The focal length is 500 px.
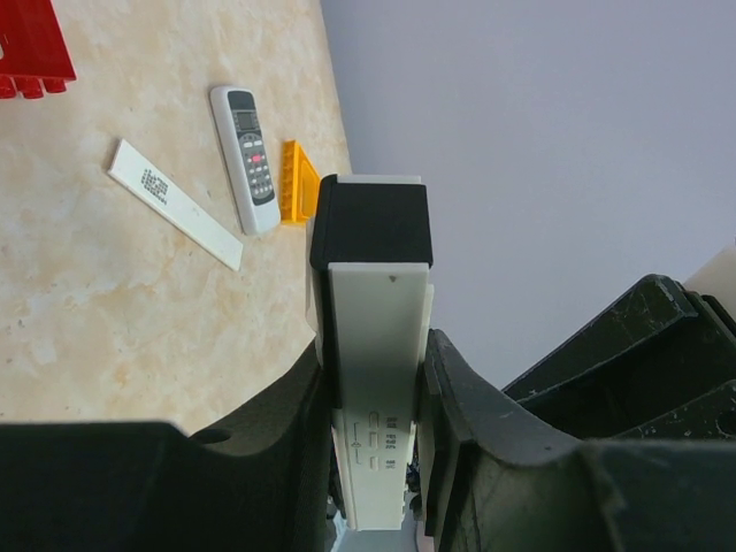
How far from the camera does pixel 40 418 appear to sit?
26.7 centimetres

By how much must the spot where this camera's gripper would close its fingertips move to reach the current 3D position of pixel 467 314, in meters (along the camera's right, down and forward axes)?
(0.169, 0.048, 0.711)

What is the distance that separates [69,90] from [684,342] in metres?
0.348

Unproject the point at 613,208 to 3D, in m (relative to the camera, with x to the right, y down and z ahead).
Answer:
(0.372, -0.102, 0.739)

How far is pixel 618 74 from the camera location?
2.241 feet

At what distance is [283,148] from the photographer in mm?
561

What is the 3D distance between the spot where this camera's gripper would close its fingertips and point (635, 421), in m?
0.114

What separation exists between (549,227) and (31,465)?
808 millimetres

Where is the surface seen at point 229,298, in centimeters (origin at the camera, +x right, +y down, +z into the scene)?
(-12.1, 2.0, 44.0)

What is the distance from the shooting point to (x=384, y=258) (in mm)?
92

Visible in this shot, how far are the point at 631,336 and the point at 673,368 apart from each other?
19 mm

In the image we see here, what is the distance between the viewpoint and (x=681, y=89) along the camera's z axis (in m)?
0.666

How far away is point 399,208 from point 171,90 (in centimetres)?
35.6

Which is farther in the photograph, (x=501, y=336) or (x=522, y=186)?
(x=501, y=336)

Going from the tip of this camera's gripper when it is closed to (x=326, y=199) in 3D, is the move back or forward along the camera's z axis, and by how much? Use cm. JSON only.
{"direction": "back", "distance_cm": 4.8}

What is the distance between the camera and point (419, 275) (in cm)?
9.2

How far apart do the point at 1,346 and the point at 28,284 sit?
35 mm

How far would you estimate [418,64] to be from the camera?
0.755 meters

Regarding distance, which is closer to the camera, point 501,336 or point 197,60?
point 197,60

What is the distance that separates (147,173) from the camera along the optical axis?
0.350 meters

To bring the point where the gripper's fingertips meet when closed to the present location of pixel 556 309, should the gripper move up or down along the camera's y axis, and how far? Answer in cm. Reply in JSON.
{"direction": "down", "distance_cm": 3.7}

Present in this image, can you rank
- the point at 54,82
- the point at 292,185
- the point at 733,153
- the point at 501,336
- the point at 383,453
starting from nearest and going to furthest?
the point at 383,453 < the point at 54,82 < the point at 292,185 < the point at 733,153 < the point at 501,336

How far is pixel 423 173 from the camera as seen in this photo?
80.4cm

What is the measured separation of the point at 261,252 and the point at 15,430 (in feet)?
1.546

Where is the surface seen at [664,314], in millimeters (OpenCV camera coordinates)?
(108, 14, 176)

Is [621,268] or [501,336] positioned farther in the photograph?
[501,336]

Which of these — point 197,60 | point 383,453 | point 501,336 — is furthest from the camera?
point 501,336
